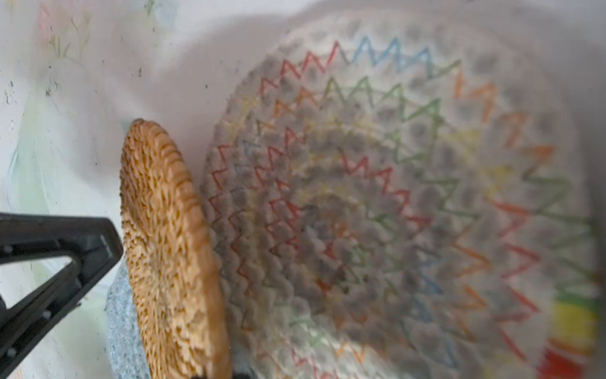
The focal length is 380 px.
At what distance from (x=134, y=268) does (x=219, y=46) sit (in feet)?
0.288

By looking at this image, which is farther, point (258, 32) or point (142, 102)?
point (142, 102)

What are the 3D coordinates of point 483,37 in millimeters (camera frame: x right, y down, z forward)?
(36, -29, 88)

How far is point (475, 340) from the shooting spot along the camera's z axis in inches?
3.48

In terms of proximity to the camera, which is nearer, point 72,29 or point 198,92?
point 198,92

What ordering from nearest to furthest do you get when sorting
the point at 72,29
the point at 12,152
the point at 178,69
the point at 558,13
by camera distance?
the point at 558,13
the point at 178,69
the point at 72,29
the point at 12,152

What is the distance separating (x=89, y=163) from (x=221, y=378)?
6.53 inches

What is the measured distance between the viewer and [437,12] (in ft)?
0.300

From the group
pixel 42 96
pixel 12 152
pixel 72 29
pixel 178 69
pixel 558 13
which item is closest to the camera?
pixel 558 13

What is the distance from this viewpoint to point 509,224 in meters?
0.083

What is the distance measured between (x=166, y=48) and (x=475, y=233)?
0.125m

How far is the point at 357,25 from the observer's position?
99 mm

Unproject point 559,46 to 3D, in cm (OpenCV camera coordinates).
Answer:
(4.5, -2.5, 8.2)

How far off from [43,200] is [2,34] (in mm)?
142

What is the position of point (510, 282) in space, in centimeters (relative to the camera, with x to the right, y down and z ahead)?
(3.8, 1.7, 8.4)

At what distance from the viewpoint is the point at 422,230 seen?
92 millimetres

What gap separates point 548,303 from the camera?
3.18 inches

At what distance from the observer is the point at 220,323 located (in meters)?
0.080

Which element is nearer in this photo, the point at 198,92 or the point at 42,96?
the point at 198,92

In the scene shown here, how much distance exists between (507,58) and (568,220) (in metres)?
0.031

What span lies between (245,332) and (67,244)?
66 mm

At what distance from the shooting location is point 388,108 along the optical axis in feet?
0.307

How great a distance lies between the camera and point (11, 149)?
11.02 inches
